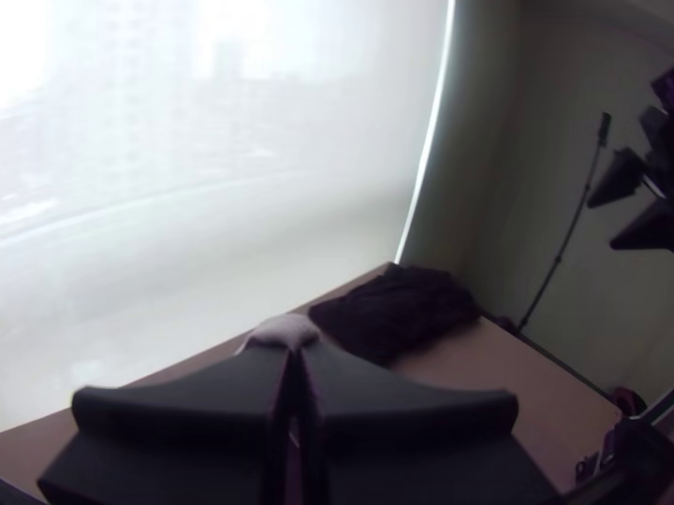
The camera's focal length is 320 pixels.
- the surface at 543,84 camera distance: 1.262m
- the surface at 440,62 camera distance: 0.839m
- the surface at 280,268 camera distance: 0.717m
